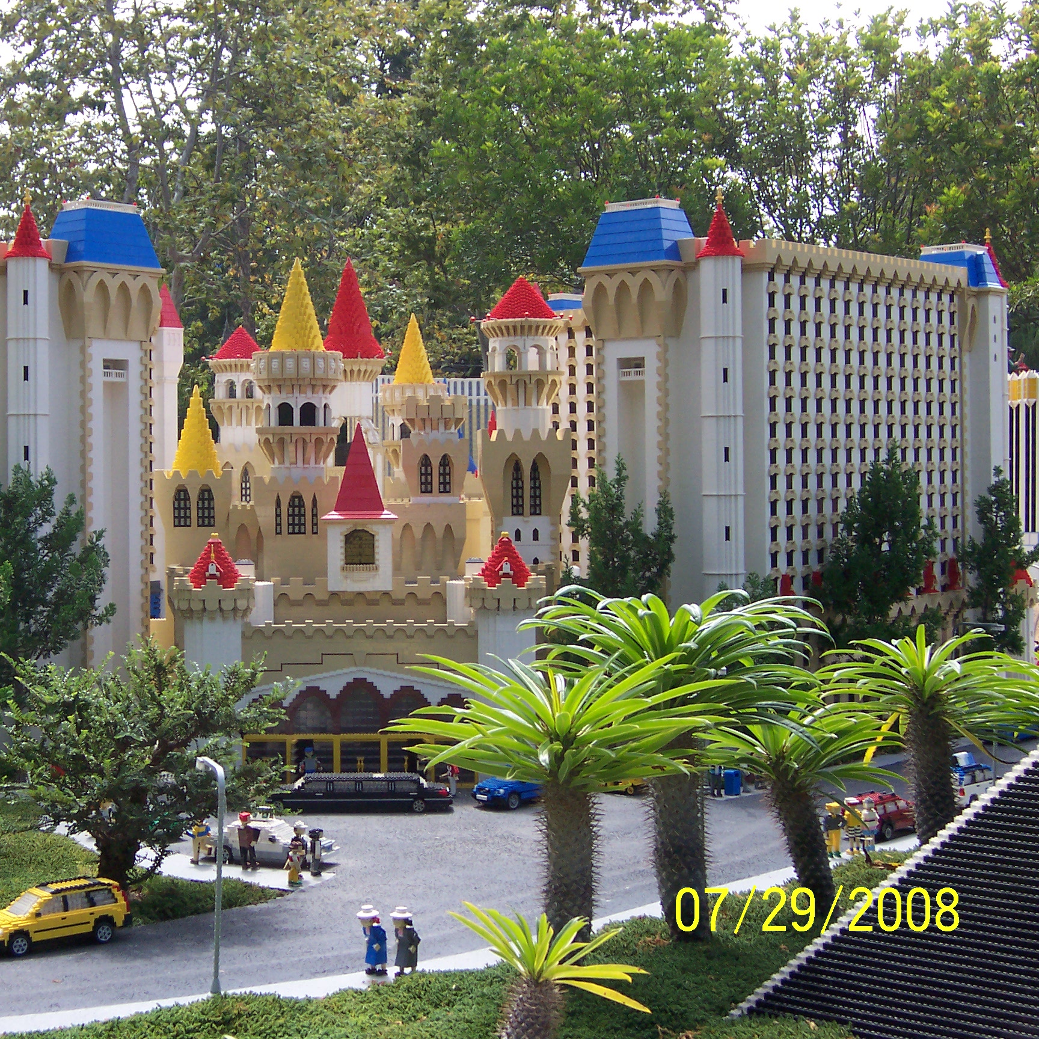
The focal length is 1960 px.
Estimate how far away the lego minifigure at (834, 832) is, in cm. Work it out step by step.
Opposite edges: (836, 802), (829, 854)
True span: about 9.8 cm
Apparent span = sqrt((836 - 829)^2 + (854 - 802)^2) = 52 px
Distance = focal length * true span / apparent span = 1960 * 9.8 / 52 = 369.4 cm
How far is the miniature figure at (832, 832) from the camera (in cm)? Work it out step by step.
Opposite edges: (836, 802), (829, 854)
True span: about 9.7 cm
Apparent span = sqrt((836 - 829)^2 + (854 - 802)^2) = 52 px
Distance = focal length * true span / apparent span = 1960 * 9.7 / 52 = 365.6 cm
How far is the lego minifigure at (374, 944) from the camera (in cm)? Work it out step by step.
Opposite edges: (368, 904), (379, 975)
True span: about 10.5 cm
Apparent span = sqrt((379 - 368)^2 + (975 - 904)^2) = 72 px
Distance = focal length * true span / apparent span = 1960 * 10.5 / 72 = 285.8 cm
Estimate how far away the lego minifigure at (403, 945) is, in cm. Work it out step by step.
Opposite edges: (400, 906), (406, 972)
True span: about 9.8 cm
Apparent span = sqrt((406 - 400)^2 + (972 - 906)^2) = 66 px
Distance = focal length * true span / apparent span = 1960 * 9.8 / 66 = 291.0 cm
